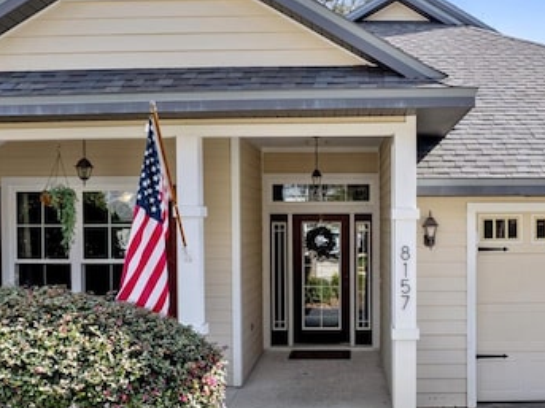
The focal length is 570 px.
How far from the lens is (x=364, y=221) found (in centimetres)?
896

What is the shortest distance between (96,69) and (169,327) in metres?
3.12

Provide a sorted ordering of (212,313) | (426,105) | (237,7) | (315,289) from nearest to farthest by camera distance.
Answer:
(426,105) < (237,7) < (212,313) < (315,289)

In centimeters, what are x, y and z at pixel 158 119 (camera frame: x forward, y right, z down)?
(530, -98, -73)

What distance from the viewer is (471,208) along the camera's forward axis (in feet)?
20.6

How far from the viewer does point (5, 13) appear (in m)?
6.01

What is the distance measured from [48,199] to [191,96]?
9.34ft

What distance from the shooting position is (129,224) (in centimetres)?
784

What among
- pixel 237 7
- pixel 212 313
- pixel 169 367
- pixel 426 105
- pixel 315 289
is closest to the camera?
pixel 169 367

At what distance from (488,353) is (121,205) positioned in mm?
5020

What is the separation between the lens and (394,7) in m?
10.7

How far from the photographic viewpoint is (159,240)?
487 centimetres

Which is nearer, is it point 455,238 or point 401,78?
point 401,78

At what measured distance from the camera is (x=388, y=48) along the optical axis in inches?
207

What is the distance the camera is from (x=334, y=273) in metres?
9.07

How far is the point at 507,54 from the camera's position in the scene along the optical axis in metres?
9.16

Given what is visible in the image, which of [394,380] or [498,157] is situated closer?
[394,380]

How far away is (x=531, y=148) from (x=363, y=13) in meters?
5.10

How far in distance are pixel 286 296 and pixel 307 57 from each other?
4433 mm

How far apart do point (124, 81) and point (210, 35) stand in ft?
3.24

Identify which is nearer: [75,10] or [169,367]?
[169,367]

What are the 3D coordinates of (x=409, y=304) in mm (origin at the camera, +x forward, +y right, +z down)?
(5115, 1251, 917)

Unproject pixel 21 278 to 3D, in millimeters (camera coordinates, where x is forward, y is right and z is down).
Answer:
(8056, -3257, 999)
